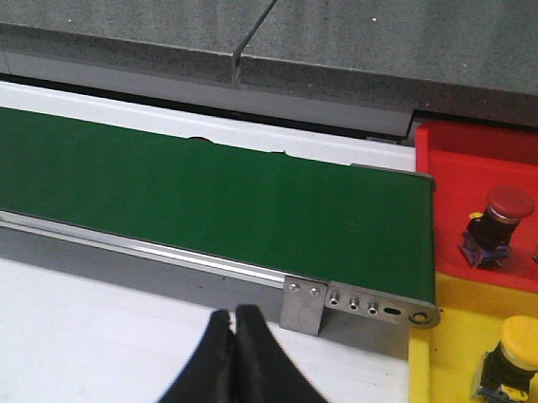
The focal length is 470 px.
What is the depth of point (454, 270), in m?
0.41
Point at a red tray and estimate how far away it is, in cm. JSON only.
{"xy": [471, 159], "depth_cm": 57.2}
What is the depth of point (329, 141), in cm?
61.1
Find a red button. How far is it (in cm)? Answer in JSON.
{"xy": [509, 200], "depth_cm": 40.4}
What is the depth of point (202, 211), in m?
0.41
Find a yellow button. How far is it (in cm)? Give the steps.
Pixel: (520, 330)
Opposite edges: (519, 316), (519, 367)
Apparent size = 367 − 316 = 51 px
Physical size ≈ 3.4 cm
Depth = focal length × physical size ÷ apparent size = 470 × 3.4 ÷ 51 = 31.3 cm
